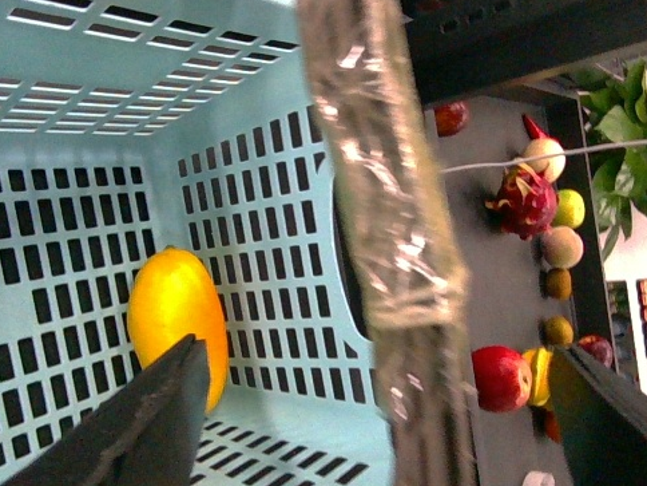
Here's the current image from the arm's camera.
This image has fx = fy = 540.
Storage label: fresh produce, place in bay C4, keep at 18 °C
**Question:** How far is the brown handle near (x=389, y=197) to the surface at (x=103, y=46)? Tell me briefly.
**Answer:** Straight line: 0.201 m.

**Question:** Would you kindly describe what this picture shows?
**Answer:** A yellow-orange fruit lies in a pale blue plastic basket with a brown handle, and assorted fruits sit on a dark surface to the right.

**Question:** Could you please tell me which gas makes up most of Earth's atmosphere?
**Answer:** Nitrogen makes up most of Earth's atmosphere.

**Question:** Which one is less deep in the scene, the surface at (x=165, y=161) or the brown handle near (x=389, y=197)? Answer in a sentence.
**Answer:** The nearer one is the brown handle near (x=389, y=197).

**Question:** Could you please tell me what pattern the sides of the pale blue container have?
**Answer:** A grid of rectangular holes

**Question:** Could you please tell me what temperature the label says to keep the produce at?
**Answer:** The label says to keep it at 18 °C.

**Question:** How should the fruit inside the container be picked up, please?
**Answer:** Gently, without squeezing too hard

